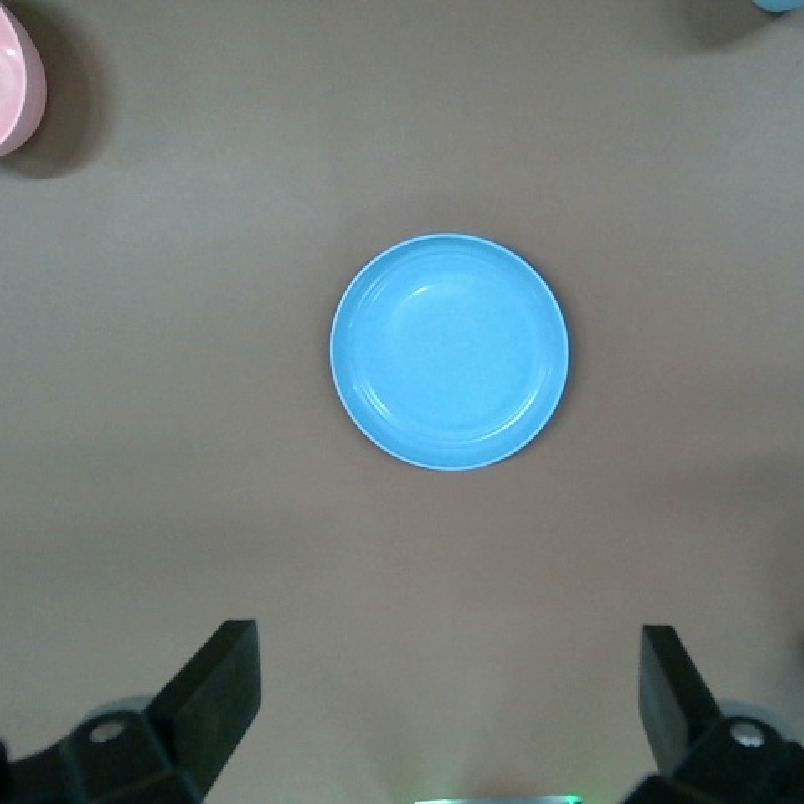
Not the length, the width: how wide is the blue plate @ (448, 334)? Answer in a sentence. That'd be about 19.9cm.
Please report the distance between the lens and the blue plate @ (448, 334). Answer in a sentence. That's 55.4cm.
